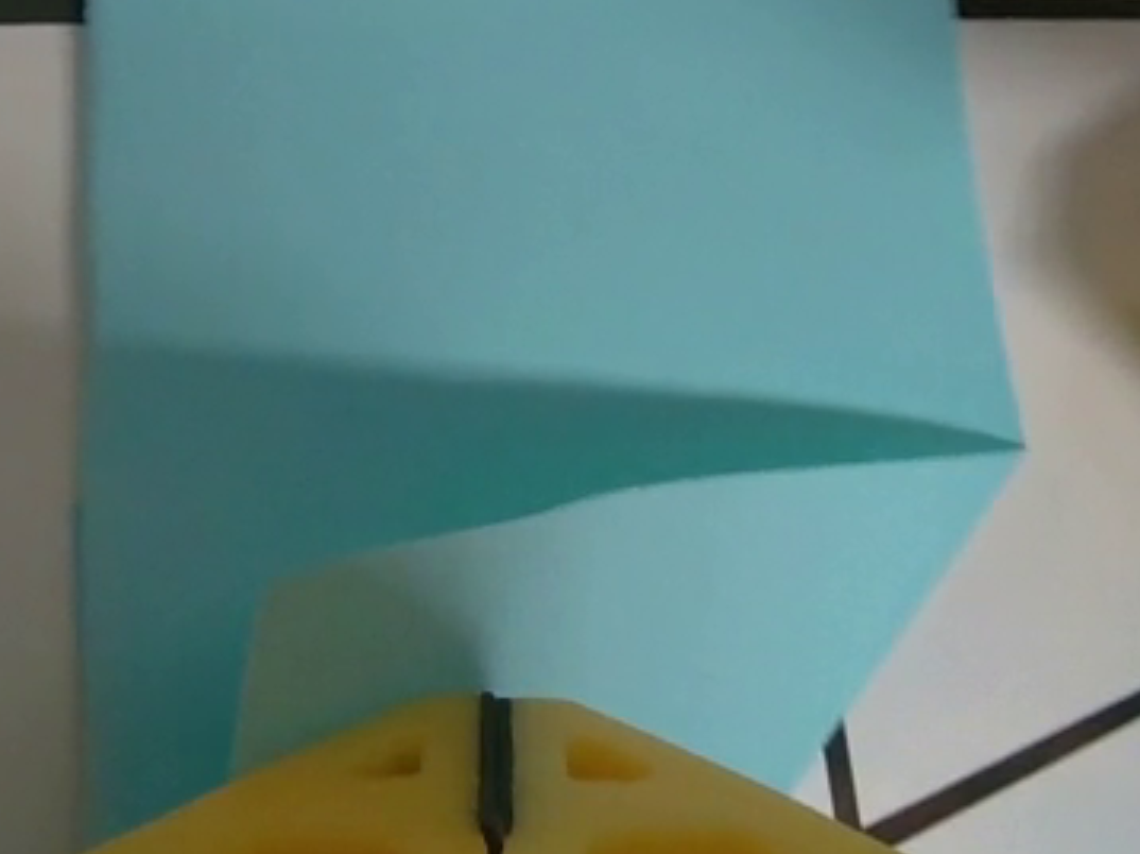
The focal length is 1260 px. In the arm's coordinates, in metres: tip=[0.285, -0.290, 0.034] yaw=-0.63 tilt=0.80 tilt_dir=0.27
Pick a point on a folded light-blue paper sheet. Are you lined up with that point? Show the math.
Folded light-blue paper sheet: pixel (517, 11)
Spot straight below the gripper: (349, 712)
Gap right in the image ≈ 0.019 m
Gap up in the image ≈ 0.069 m
Image right, in the arm's axes = (cos(yaw), sin(yaw)) = (cos(-0.63), sin(-0.63)) = (0.808, -0.589)
Image up, in the arm's axes = (-sin(yaw), cos(yaw)) = (0.589, 0.808)
Move = gap right × image right + gap up × image up = 0.019 × (0.808, -0.589) + 0.069 × (0.589, 0.808) = (0.056, 0.045) m
New position = tip + move = (0.285, -0.290) + (0.056, 0.045) = (0.341, -0.245) m
Length of the move = √(0.056² + 0.045²) = 0.072 m
Lined up (within 0.02 m)? 0.072 ≥ 0.02, so no
